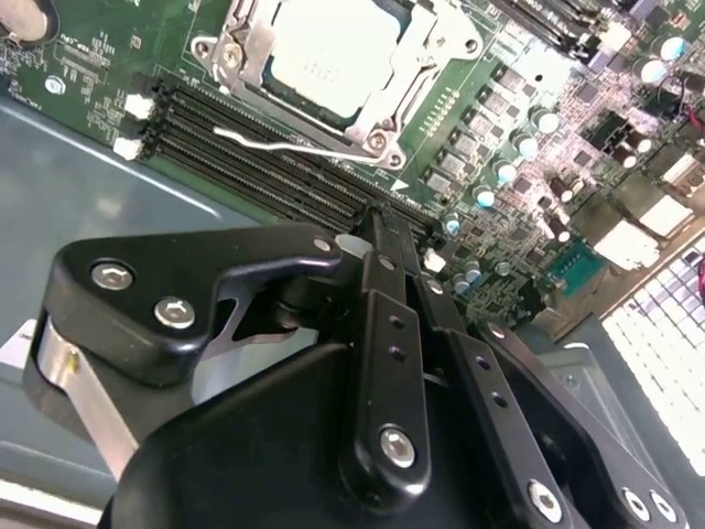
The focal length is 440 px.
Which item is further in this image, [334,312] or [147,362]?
[334,312]

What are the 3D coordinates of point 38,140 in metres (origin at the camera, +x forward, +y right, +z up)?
(0.188, -0.137, 0.053)

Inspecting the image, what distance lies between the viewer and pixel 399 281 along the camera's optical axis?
0.382ft

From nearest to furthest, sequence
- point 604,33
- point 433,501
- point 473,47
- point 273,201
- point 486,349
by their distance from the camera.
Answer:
point 433,501 < point 486,349 < point 604,33 < point 473,47 < point 273,201

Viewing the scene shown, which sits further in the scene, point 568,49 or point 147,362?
point 568,49

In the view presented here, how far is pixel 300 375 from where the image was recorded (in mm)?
79

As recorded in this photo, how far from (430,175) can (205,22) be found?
11.4cm

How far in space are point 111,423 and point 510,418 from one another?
2.70 inches

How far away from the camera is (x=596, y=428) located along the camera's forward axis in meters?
0.095

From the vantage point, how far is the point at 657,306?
182 mm

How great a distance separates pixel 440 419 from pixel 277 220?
0.158 m

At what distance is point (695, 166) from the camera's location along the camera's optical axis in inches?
7.21

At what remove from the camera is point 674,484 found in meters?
0.149

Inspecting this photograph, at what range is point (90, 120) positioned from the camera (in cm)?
20.0

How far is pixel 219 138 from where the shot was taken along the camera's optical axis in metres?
0.198

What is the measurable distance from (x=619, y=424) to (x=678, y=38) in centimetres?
15.0

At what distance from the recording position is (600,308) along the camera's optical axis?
206 millimetres

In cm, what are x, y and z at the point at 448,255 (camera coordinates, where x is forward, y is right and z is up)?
(21.0, 4.7, 0.3)

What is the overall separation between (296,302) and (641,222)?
15.9 centimetres

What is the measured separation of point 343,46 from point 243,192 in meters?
0.083

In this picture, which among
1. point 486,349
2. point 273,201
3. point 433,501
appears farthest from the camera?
point 273,201

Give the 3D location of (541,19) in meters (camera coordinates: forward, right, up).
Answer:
(0.166, 0.073, 0.093)

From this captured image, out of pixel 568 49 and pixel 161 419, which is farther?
pixel 568 49
